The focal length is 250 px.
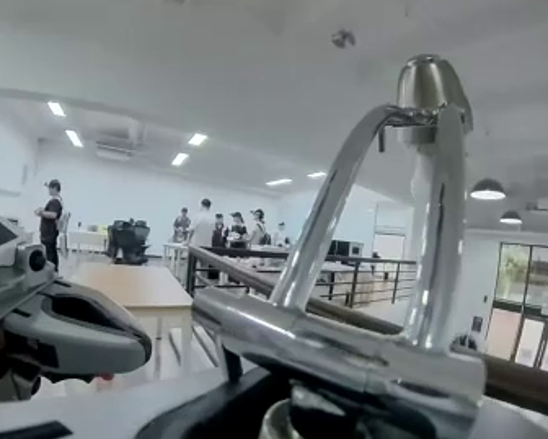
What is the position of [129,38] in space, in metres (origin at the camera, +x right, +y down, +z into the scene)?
(-1.386, -1.733, 1.885)

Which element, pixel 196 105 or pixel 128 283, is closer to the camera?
pixel 128 283

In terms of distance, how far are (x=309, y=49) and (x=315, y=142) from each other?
1.24 metres

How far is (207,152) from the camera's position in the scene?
20.752 feet

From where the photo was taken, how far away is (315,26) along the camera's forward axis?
2.50 meters

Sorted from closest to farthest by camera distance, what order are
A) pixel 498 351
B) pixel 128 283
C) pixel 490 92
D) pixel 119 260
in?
pixel 128 283
pixel 490 92
pixel 119 260
pixel 498 351

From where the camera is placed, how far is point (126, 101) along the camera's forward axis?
2019mm

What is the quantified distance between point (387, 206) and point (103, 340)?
601.7 cm

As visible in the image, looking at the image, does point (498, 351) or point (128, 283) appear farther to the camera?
point (498, 351)

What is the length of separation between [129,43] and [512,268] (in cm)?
988.7

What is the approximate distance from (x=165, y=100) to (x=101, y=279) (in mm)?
1733

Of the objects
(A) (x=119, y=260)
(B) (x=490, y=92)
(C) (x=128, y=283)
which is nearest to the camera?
(C) (x=128, y=283)

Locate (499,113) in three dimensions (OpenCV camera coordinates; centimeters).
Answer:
(368.8, -181.8, 297.9)

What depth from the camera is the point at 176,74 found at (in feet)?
7.24

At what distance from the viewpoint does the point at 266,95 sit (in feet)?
9.07

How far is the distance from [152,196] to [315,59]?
217.64 inches

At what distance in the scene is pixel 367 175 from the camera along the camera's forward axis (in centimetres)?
396.2

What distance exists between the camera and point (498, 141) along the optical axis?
3618mm

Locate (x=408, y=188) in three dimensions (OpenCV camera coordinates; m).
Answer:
(2.769, -0.666, 4.649)

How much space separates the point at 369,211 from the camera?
552.4 centimetres

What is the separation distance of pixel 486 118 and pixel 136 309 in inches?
210.29

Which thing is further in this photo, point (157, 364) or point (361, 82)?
point (361, 82)

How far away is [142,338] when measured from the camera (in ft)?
0.53
